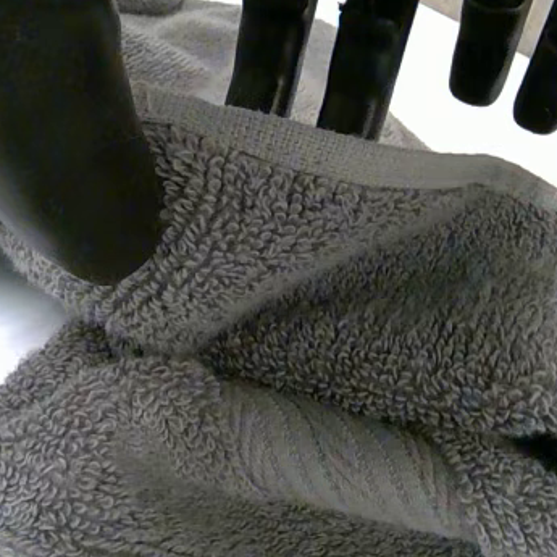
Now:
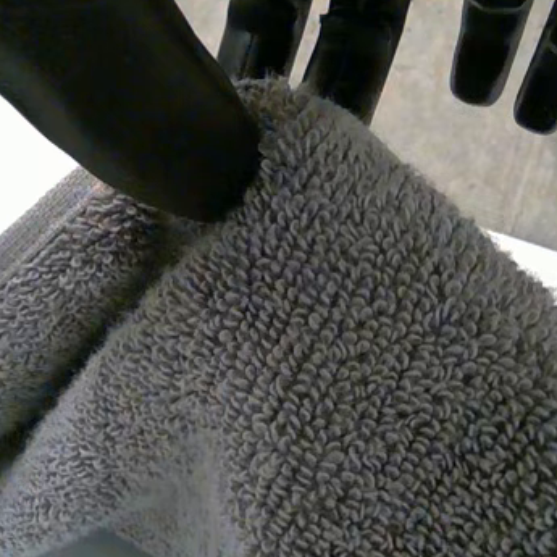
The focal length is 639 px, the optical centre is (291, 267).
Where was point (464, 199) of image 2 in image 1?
hidden
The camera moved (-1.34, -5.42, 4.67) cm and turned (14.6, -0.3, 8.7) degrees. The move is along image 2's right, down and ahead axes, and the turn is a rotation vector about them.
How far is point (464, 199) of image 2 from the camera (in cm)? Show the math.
In image 1: hidden, so can't triangulate
Depth by eye ≈ 67.8 cm
